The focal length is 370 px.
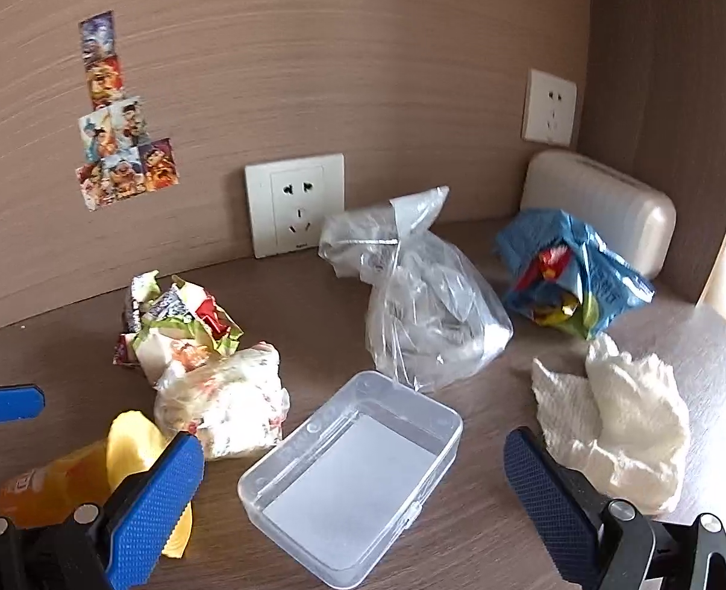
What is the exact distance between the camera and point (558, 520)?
0.221ft

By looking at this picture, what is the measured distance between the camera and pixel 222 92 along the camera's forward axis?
0.787 feet

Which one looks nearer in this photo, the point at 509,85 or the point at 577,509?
the point at 577,509

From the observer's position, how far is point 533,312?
0.237m

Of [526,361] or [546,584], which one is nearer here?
[546,584]

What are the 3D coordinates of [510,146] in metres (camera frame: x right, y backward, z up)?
(0.162, -0.365, 0.167)

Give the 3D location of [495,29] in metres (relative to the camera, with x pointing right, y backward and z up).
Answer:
(0.132, -0.283, 0.268)

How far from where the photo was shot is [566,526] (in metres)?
0.064

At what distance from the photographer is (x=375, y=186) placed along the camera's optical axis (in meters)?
0.335

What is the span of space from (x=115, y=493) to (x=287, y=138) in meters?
0.278

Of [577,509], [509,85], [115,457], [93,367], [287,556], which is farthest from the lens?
[509,85]

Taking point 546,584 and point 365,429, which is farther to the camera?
point 365,429

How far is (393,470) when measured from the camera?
0.150 m

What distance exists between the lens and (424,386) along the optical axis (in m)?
0.189

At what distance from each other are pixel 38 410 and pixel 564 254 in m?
0.304

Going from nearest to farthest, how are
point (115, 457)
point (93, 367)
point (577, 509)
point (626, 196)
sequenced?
point (577, 509) < point (115, 457) < point (93, 367) < point (626, 196)

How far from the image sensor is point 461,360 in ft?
0.620

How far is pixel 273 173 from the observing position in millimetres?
284

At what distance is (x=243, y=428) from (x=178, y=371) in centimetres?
4.3

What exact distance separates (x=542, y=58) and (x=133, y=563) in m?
0.488

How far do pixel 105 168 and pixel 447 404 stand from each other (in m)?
0.297

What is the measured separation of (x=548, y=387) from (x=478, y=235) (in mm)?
213

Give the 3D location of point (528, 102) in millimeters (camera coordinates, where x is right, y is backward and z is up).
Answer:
(180, -337, 215)
